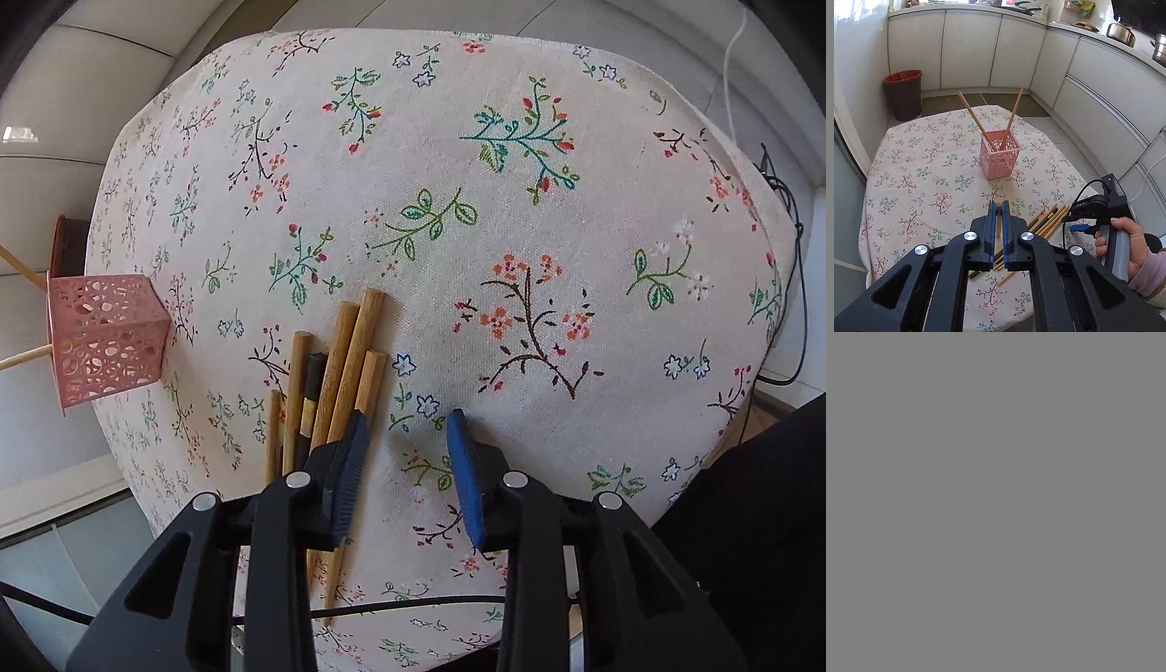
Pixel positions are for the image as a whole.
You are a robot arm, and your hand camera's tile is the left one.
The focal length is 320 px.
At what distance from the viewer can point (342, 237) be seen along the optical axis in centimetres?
12.9

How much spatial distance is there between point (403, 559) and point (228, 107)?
0.305m

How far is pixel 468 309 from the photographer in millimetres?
115

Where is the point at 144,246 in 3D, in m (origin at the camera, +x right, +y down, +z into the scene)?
(-0.239, -0.085, 0.204)

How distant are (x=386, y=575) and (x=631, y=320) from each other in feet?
0.579

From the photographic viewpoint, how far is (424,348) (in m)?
0.122

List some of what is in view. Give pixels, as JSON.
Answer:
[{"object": "basket", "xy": [106, 339]}, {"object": "black cable", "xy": [803, 296]}]

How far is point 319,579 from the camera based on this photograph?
0.552 feet

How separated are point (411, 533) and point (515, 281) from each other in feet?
0.407

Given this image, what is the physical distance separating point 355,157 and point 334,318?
72mm

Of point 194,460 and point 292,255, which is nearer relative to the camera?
point 292,255

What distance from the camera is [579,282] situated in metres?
0.098

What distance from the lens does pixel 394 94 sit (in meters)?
0.112

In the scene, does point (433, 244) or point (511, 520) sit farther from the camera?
point (433, 244)

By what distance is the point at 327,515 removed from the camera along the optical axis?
0.072 metres

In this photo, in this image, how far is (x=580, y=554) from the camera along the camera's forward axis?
0.060 metres

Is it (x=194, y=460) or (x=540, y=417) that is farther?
(x=194, y=460)

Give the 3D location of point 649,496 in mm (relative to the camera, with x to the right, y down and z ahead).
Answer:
(103, 67, 94)
